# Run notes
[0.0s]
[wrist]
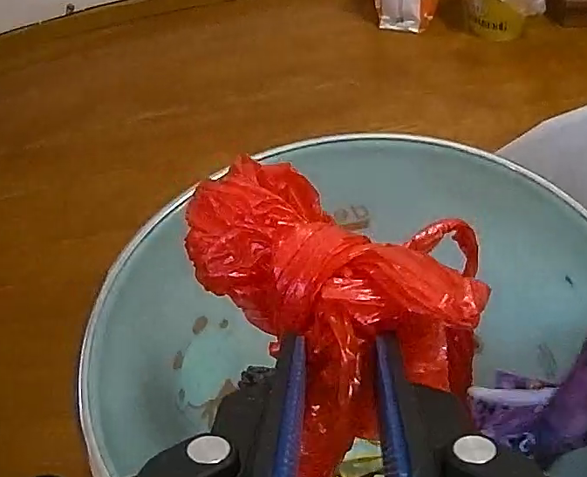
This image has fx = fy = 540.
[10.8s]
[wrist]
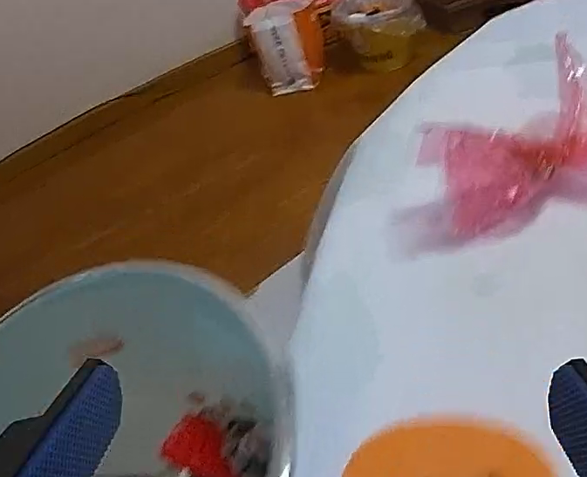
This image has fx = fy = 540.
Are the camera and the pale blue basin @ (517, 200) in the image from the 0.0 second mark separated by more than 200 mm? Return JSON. {"result": true}
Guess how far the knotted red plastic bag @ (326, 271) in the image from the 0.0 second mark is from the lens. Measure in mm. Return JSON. {"result_mm": 122}
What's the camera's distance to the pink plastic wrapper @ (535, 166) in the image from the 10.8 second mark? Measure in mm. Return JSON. {"result_mm": 191}
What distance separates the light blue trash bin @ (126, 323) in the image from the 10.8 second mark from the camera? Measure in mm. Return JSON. {"result_mm": 305}
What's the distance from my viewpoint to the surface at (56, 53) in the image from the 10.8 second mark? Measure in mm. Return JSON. {"result_mm": 1675}
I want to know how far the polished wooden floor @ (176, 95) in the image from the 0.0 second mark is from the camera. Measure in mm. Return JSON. {"result_mm": 1409}
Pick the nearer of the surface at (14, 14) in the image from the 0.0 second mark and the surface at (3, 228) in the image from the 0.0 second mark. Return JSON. {"result": "surface at (3, 228) in the image from the 0.0 second mark"}
